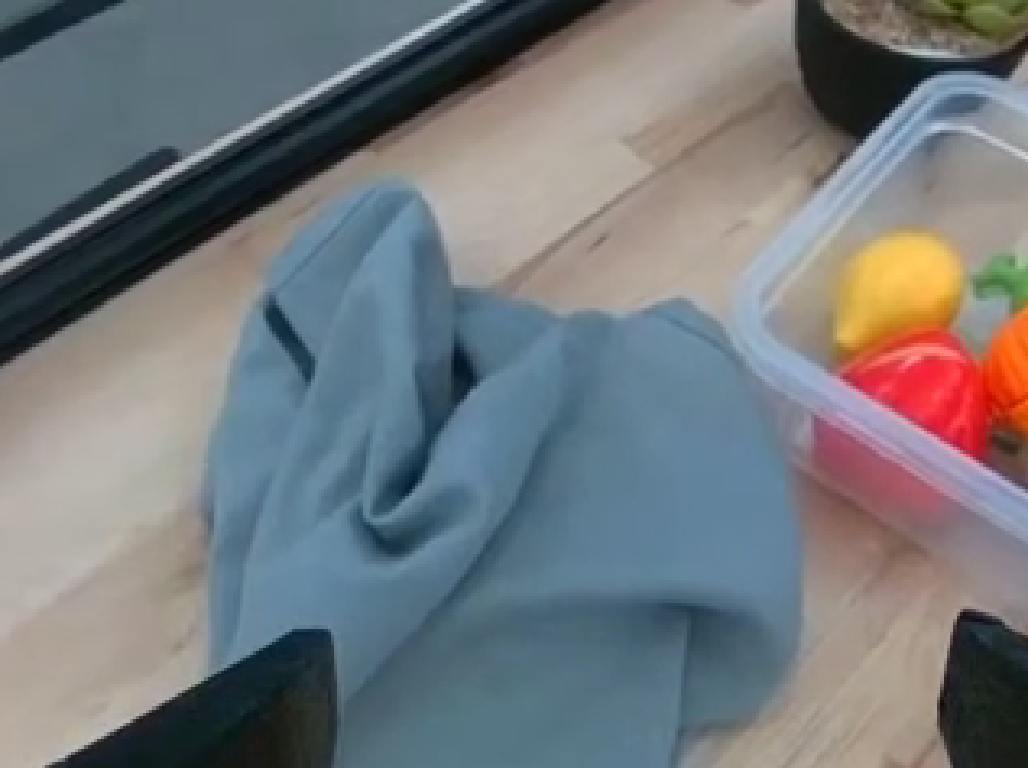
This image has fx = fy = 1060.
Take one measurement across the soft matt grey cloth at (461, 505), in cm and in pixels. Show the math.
Physical size ≈ 18.4 cm
Endpoints: (206, 500), (796, 513)
Apparent size = √((796 − 206)² + (513 − 500)²) = 590 px
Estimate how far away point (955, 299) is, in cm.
37.4
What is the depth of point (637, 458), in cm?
32.7
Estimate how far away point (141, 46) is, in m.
1.74
